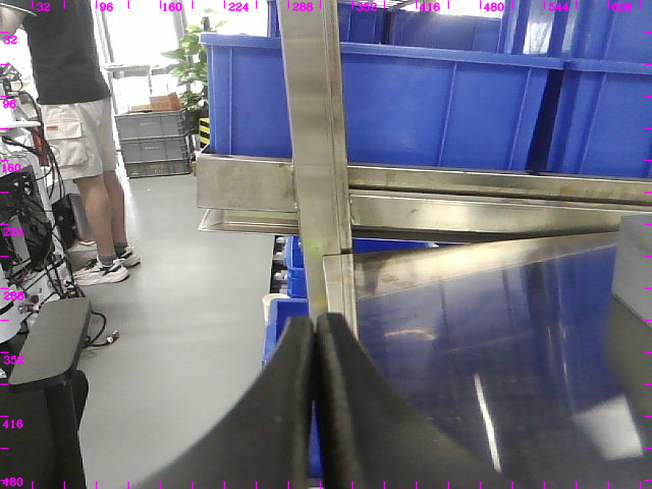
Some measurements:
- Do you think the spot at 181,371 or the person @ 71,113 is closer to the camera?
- The spot at 181,371
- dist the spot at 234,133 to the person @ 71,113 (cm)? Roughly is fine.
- 170cm
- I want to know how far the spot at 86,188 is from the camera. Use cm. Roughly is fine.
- 236cm
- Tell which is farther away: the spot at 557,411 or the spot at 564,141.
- The spot at 564,141
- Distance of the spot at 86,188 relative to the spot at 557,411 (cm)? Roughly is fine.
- 238cm
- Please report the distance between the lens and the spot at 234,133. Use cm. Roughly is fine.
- 70cm
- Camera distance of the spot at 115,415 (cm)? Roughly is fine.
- 158cm
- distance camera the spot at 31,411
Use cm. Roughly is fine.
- 74cm
